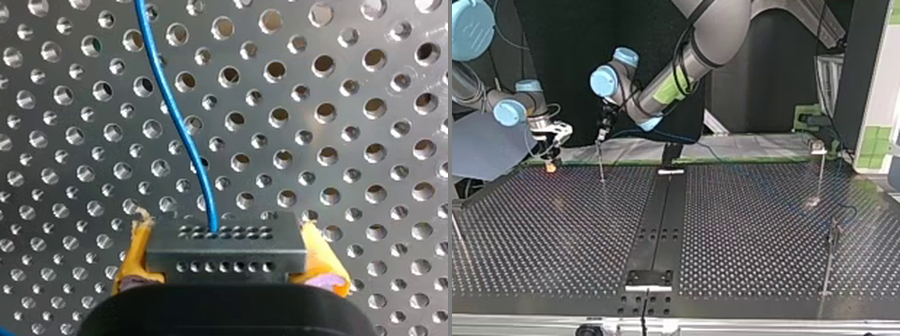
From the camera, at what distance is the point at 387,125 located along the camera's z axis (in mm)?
190

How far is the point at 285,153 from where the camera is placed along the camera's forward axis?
20.7cm

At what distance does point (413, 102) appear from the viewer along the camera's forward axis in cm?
18.5

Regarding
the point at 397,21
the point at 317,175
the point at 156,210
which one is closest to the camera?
the point at 397,21

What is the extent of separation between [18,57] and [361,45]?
0.509 ft

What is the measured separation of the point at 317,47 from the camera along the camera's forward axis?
183 mm

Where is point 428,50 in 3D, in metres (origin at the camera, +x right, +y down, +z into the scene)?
(0.084, -0.048, 0.183)

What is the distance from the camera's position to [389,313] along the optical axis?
0.225m

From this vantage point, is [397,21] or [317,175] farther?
[317,175]

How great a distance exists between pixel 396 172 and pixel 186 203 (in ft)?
0.328

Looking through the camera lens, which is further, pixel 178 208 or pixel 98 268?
pixel 98 268

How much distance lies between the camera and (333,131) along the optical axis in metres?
0.195

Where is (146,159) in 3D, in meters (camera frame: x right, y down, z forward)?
(-0.038, -0.004, 0.214)

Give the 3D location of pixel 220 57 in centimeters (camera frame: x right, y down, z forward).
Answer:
(-0.2, -4.8, 19.1)

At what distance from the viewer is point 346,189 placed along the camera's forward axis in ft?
0.670

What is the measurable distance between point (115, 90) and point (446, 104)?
0.473 ft

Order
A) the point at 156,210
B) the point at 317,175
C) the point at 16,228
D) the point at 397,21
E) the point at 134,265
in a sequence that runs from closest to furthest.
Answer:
the point at 134,265
the point at 397,21
the point at 317,175
the point at 156,210
the point at 16,228

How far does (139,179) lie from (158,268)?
0.106 m

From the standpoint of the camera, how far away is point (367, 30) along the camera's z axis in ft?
0.584

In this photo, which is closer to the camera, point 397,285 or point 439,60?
point 439,60

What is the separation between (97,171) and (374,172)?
13.4 centimetres

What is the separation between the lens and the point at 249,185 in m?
0.211
